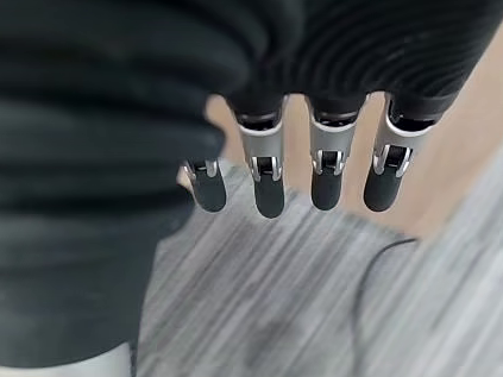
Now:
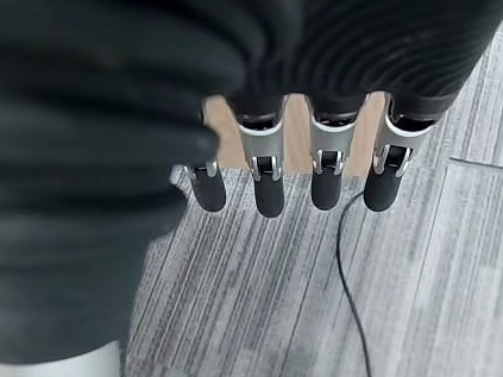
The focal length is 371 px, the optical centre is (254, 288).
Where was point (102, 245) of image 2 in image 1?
on the gripper
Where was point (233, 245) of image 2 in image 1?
[261, 258]
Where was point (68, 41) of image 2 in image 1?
on the gripper
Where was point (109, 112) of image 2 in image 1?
on the gripper
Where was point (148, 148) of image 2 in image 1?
on the gripper
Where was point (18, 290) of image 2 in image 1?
on the gripper
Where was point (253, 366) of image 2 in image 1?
out of view
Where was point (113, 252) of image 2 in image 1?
on the gripper
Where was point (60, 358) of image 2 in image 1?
on the gripper
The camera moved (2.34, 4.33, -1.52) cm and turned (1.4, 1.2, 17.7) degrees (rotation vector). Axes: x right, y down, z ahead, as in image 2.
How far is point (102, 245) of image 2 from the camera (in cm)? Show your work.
In image 1: it moves with the camera, so can't triangulate
Estimated depth ~ 5.7 cm
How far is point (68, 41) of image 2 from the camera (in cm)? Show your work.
In image 1: it moves with the camera, so can't triangulate
Estimated depth ~ 4.1 cm
